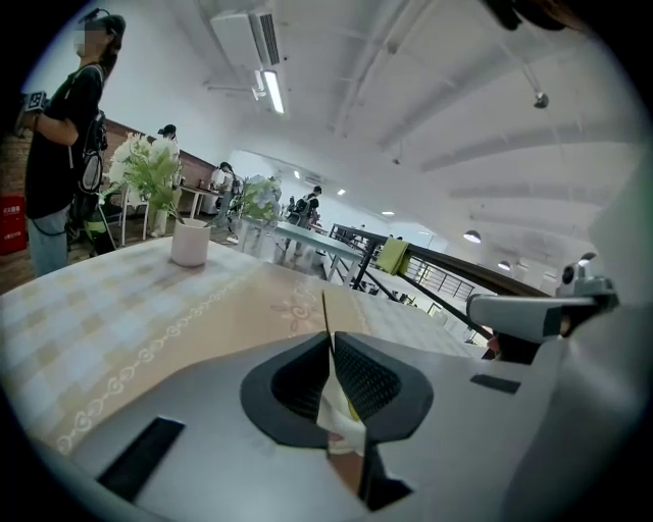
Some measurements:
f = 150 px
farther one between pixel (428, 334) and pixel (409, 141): Pixel (409, 141)
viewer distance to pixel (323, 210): 4.9 m
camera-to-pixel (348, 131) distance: 3.2 m
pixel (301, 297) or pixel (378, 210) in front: Pixel (301, 297)
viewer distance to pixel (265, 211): 0.3 m
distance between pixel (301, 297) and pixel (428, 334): 0.4 m
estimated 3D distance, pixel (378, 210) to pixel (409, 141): 2.0 m
